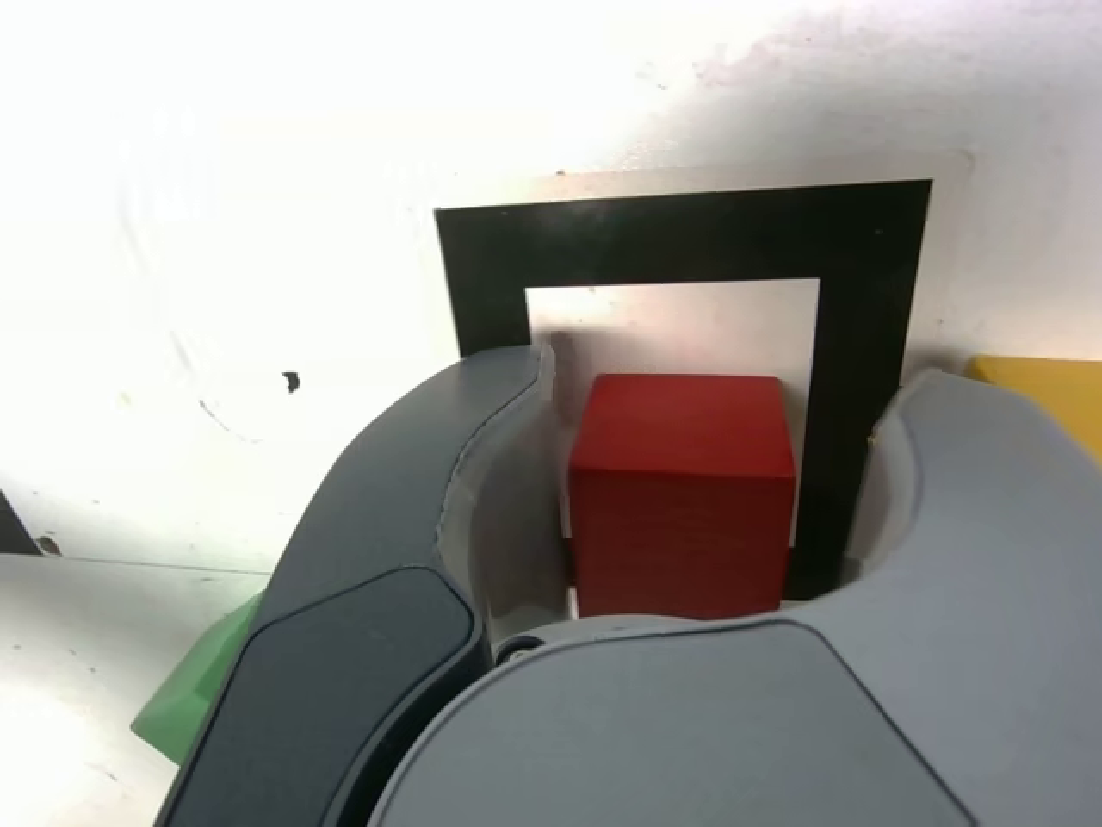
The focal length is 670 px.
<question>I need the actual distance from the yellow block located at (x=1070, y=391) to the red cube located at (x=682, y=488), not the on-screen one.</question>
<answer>0.077 m</answer>
